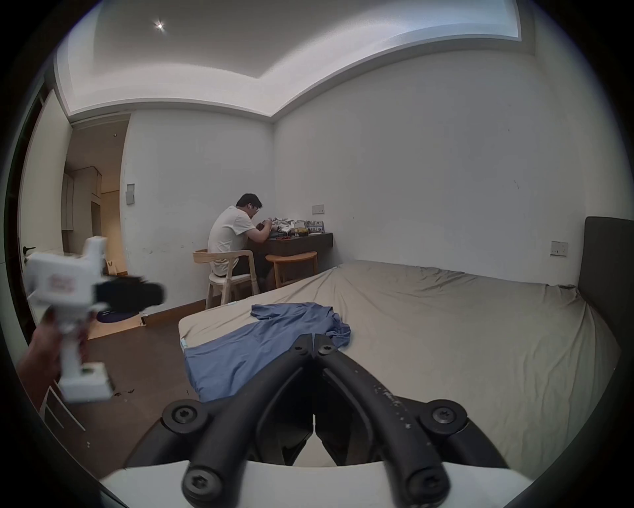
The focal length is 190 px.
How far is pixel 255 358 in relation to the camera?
0.479m

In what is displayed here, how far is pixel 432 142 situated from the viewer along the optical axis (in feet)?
3.419

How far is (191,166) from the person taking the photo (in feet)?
5.171

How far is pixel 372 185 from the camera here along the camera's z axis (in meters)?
1.462

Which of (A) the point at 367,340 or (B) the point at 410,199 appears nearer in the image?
(A) the point at 367,340

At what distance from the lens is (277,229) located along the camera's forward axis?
199.1cm

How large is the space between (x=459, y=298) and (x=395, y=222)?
31.86 inches

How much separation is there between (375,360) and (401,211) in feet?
3.876

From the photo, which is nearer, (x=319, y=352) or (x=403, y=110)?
(x=319, y=352)

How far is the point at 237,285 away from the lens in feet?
5.662

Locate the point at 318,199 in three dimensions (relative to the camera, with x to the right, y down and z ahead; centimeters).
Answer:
(1.7, -56.8, 190.2)

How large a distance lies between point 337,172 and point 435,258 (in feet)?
3.812

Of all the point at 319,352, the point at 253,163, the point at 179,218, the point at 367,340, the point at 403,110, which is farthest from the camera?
the point at 253,163

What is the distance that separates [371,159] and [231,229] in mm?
1322

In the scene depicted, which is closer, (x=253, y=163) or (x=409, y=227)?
(x=409, y=227)

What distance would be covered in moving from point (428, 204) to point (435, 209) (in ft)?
0.200

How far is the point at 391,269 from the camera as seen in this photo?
130.6 cm

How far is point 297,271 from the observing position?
5.046 feet

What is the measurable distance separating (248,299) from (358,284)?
637 millimetres

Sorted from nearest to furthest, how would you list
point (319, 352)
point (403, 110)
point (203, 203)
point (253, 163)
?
point (319, 352), point (403, 110), point (203, 203), point (253, 163)

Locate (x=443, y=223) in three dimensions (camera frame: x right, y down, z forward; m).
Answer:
(0.901, -0.221, 1.127)

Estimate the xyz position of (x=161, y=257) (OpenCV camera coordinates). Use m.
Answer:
(-1.549, 0.033, 1.453)

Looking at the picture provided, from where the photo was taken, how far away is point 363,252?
1655mm
